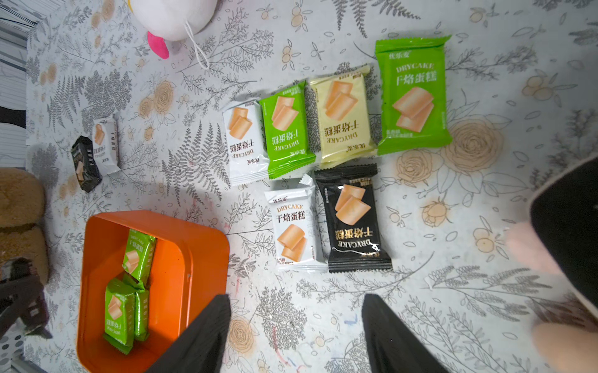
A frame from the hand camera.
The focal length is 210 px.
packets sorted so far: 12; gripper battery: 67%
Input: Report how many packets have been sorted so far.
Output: 12 packets
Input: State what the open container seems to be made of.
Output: It seems to be made of smooth plastic.
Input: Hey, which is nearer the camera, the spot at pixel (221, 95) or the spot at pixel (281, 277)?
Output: The spot at pixel (281, 277).
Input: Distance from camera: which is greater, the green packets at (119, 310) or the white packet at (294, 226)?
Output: The green packets.
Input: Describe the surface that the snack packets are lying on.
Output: A pale cloth with a floral and fern pattern.
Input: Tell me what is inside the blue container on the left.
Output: The container is orange, not blue, and it holds green packets.
